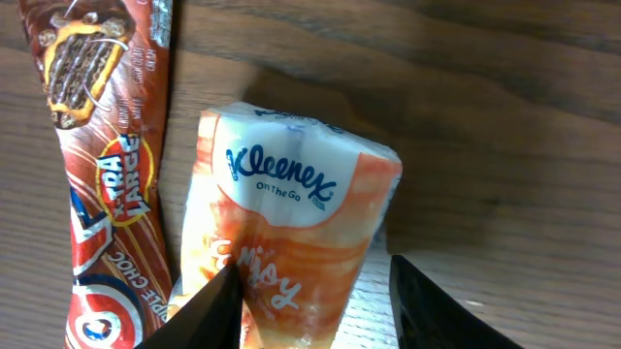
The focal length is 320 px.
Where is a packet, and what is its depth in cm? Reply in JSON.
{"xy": [294, 180], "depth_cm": 7.3}
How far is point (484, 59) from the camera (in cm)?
9.1
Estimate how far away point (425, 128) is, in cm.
9.7
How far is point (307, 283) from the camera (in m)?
0.078
